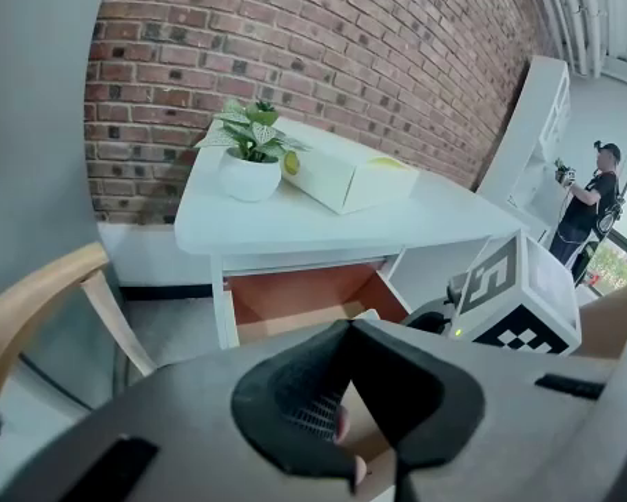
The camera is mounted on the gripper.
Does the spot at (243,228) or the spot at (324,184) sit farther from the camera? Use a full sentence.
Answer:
Between the spot at (243,228) and the spot at (324,184), the greater distance from the camera belongs to the spot at (324,184).
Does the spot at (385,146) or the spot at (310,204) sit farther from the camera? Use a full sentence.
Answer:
Between the spot at (385,146) and the spot at (310,204), the greater distance from the camera belongs to the spot at (385,146).
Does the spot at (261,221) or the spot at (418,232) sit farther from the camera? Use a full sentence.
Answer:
Between the spot at (261,221) and the spot at (418,232), the greater distance from the camera belongs to the spot at (418,232).
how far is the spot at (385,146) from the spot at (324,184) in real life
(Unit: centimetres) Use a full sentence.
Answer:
The spot at (324,184) and the spot at (385,146) are 80.3 cm apart.
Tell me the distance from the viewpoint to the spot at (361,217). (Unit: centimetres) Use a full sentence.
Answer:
From the viewpoint of this photo, the spot at (361,217) is 24.0 cm away.
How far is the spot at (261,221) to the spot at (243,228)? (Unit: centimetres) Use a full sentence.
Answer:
In the real scene, the spot at (261,221) and the spot at (243,228) are separated by 2.0 cm, point to point.
